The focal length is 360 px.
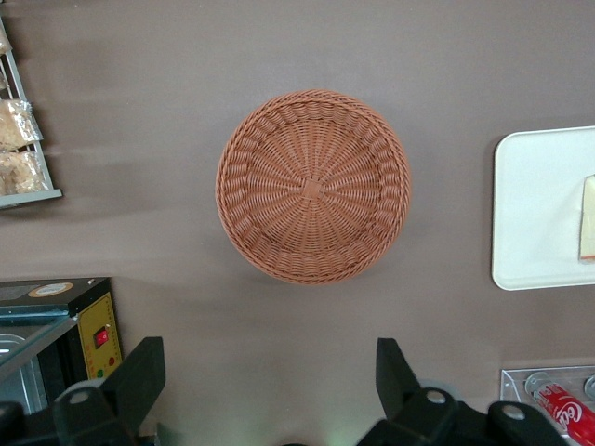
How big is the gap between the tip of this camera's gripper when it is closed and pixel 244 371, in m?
0.56

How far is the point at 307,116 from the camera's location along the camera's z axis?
54.8cm

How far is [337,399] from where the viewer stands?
2.219 ft

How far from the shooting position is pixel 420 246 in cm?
61.3

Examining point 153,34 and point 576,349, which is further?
point 576,349

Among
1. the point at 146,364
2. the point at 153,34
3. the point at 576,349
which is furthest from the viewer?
the point at 576,349

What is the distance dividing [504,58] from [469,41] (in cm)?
6.0

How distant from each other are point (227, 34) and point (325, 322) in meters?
0.50

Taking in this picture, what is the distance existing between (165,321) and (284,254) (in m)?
0.26

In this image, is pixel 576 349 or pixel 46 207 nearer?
pixel 46 207

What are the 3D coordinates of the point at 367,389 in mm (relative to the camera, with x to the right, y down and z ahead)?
(126, 303, 672)

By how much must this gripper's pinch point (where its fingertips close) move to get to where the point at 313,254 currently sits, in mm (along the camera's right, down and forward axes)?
(35, -9, 435)

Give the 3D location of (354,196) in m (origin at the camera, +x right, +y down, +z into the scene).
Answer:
(0.088, -0.050, 0.580)

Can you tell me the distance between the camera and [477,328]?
643 millimetres

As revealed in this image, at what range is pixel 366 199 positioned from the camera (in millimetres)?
581

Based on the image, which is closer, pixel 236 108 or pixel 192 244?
pixel 236 108

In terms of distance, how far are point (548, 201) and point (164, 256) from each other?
25.78 inches

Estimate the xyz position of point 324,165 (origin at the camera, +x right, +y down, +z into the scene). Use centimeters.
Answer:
(3.9, -9.8, 57.2)

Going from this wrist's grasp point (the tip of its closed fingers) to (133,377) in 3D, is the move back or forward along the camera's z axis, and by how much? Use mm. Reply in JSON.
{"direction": "back", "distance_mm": 43}

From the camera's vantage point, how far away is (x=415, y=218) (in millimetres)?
603

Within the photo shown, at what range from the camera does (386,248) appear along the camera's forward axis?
55.2 cm

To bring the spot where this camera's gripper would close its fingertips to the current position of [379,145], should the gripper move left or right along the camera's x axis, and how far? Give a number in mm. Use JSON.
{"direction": "right", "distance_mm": 132}

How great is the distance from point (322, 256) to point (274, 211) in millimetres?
108

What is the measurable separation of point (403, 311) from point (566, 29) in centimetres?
50.6

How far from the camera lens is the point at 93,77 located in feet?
1.85

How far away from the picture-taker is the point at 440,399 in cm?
10.1

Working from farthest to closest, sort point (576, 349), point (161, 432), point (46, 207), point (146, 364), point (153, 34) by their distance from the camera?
1. point (161, 432)
2. point (576, 349)
3. point (46, 207)
4. point (153, 34)
5. point (146, 364)
